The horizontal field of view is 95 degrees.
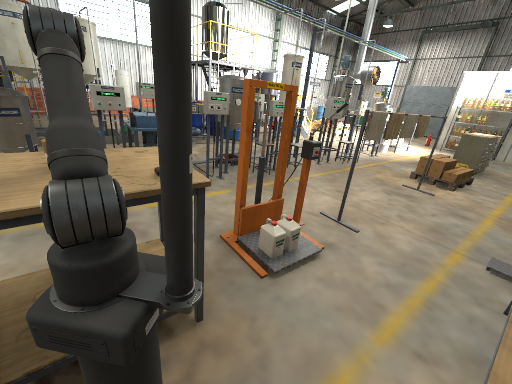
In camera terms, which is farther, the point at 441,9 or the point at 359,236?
the point at 441,9

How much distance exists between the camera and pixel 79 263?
0.416 metres

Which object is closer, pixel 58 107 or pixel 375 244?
pixel 58 107

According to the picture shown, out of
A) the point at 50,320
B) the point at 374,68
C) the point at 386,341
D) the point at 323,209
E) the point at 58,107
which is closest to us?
the point at 50,320

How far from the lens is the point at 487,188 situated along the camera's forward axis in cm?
457.7

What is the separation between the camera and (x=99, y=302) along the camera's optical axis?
0.452m

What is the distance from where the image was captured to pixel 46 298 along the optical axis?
1.496 feet

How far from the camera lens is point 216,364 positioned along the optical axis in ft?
3.841

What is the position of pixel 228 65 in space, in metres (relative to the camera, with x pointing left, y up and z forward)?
(0.941, 4.330, 8.077)

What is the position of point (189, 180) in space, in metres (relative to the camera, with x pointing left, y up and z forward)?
(0.110, 0.019, 0.391)

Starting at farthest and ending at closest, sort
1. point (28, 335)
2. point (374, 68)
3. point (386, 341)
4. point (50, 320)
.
point (374, 68)
point (386, 341)
point (28, 335)
point (50, 320)

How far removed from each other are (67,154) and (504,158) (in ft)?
36.516

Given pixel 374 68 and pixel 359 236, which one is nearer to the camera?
pixel 359 236

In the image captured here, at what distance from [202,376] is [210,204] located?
1.850 m

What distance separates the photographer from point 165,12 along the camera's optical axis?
0.952ft

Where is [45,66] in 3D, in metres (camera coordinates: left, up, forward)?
(0.423, 0.252, 0.475)

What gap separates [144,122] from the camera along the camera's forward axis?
2815mm

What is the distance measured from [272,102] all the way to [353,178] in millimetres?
2020

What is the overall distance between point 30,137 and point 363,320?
333.4cm

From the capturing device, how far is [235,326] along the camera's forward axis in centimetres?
137.0

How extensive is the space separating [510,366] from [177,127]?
5.752 feet

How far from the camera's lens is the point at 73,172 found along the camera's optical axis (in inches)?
16.52

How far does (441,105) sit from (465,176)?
33.256ft
